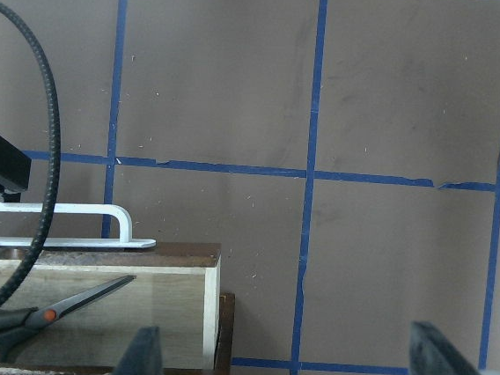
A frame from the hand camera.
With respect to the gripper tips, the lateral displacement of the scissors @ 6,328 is 9 inches to the left.
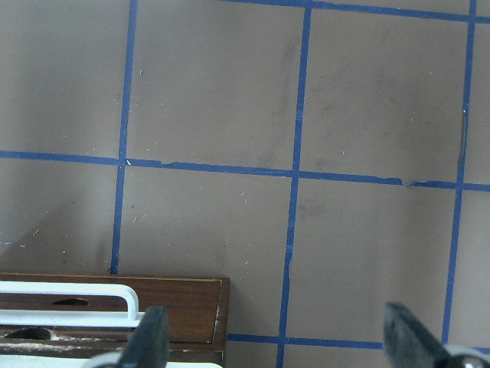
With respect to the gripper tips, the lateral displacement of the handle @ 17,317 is 10 inches to the left.
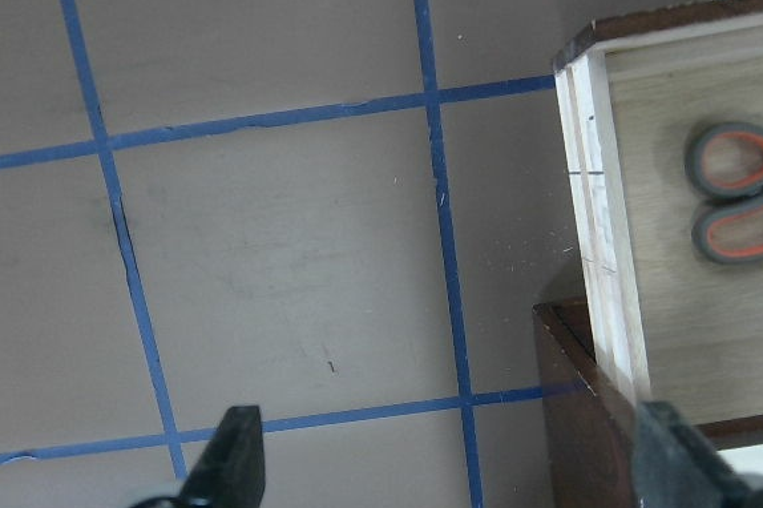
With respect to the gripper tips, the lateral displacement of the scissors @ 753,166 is 7 inches to the right.
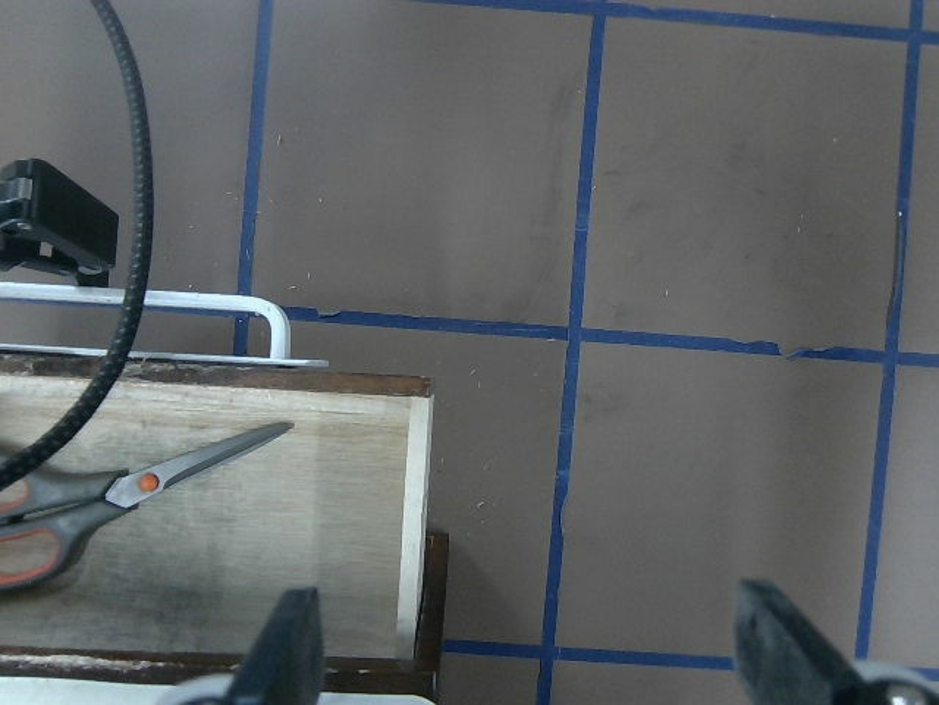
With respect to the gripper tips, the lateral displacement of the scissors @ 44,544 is 9 inches to the left.
